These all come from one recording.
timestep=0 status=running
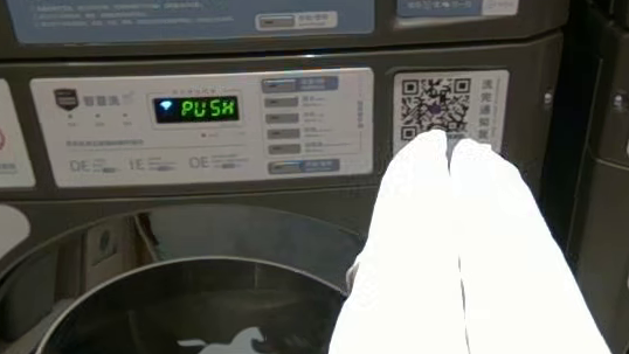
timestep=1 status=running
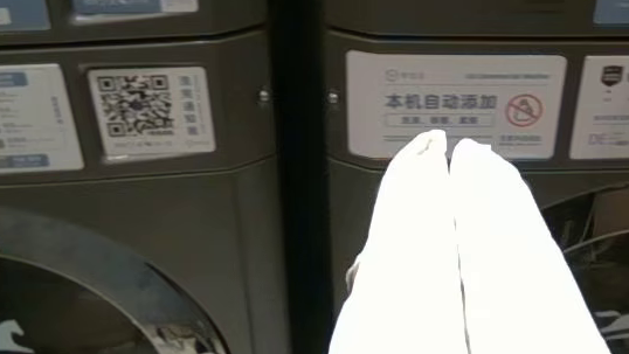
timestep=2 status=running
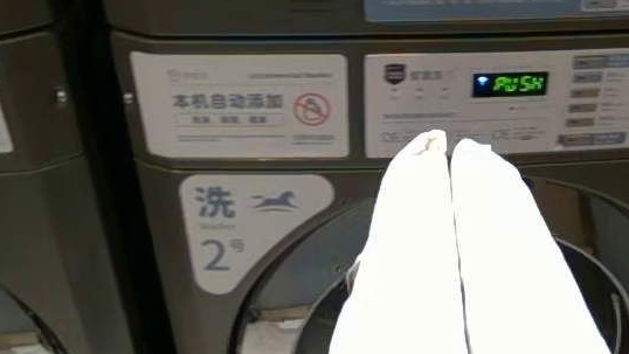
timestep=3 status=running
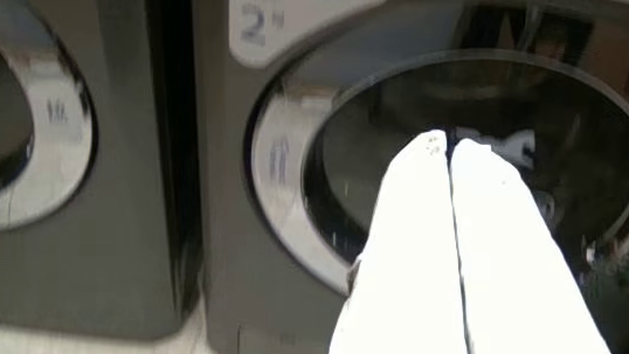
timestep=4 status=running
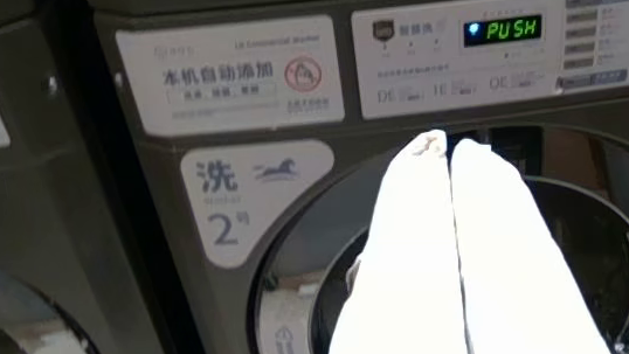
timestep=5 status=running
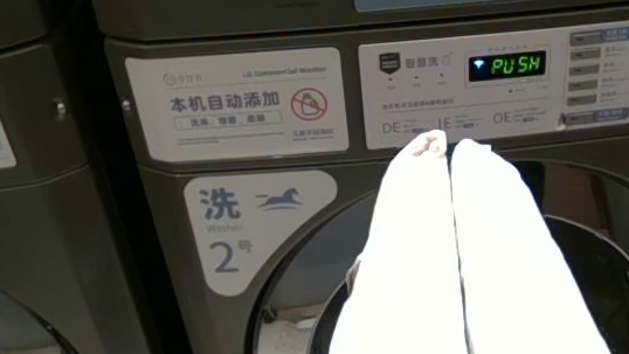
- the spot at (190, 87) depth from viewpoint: 69.9 cm.
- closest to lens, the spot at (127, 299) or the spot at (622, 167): The spot at (622, 167).
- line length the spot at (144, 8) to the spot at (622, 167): 47.2 cm.
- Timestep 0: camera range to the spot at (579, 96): 73.5 cm.
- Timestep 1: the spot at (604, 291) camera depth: 82.2 cm.
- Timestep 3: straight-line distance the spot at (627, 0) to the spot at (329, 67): 29.4 cm.
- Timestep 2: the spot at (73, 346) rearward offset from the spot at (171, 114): 16.9 cm.
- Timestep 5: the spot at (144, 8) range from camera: 66.2 cm.
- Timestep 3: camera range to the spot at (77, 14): 81.5 cm.
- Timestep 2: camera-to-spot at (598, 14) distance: 65.0 cm.
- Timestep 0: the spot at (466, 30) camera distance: 63.5 cm.
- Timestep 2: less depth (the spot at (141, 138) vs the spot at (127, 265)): The spot at (141, 138).
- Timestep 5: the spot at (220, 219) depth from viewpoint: 77.5 cm.
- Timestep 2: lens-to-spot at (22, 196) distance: 77.6 cm.
